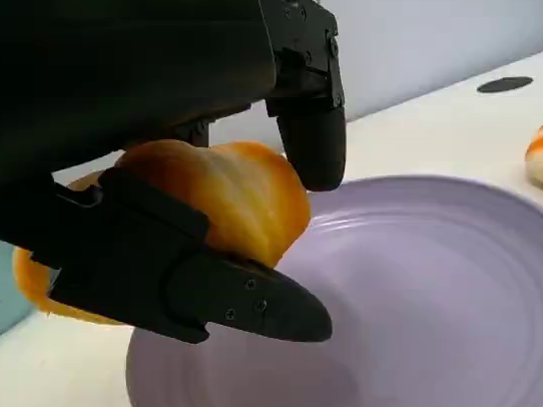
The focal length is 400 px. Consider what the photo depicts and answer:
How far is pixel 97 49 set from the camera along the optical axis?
0.06 meters

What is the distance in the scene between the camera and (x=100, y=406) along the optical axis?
0.18 meters

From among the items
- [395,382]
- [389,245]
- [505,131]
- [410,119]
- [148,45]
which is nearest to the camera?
[148,45]

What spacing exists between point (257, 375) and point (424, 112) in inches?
15.62

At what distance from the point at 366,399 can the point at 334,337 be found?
3.6 cm

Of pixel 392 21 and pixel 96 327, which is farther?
pixel 392 21

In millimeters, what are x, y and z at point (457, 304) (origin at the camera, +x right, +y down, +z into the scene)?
(79, 43, 166)

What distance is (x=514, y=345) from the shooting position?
0.14 m

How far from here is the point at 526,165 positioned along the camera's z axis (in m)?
0.24

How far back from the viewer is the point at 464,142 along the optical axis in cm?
33.6

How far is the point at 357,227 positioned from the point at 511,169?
114 millimetres

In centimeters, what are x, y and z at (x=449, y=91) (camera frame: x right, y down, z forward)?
(23.8, -15.1, 51.9)

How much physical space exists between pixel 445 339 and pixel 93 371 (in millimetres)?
174

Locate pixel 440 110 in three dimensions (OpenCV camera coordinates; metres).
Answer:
(0.197, -0.109, 0.452)

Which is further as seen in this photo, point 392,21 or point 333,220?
point 392,21

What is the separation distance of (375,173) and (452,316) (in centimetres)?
19.1

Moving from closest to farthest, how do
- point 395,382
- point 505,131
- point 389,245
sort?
point 395,382
point 389,245
point 505,131

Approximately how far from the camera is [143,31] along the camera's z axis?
64mm

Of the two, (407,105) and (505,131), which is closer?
(505,131)

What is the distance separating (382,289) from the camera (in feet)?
0.63

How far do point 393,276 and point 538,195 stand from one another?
0.10 meters

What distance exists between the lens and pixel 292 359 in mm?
169

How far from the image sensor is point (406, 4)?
50.9 centimetres
